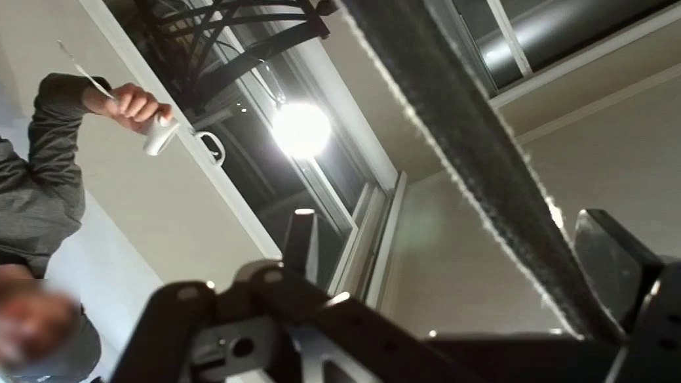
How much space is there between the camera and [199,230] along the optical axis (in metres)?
1.795

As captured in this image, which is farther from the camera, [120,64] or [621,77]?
[621,77]

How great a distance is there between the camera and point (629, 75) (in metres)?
3.565

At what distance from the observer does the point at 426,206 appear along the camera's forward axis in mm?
3733

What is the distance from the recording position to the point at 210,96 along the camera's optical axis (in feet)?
4.568

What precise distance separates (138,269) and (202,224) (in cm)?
31.9

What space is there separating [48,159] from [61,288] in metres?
0.357

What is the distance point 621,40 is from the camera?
11.410 ft

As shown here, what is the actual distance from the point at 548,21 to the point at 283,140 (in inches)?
128.42

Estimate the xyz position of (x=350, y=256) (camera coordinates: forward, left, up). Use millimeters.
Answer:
(2955, -62, -400)

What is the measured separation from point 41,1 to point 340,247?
203.1 centimetres

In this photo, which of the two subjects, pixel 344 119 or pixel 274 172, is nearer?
pixel 344 119

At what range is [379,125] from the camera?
13.223ft

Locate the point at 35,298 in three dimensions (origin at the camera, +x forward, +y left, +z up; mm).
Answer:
(1181, 724, -254)

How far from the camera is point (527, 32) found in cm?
376.3

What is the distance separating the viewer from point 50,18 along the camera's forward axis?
1.669 m

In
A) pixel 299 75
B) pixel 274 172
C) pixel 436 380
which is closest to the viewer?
pixel 436 380
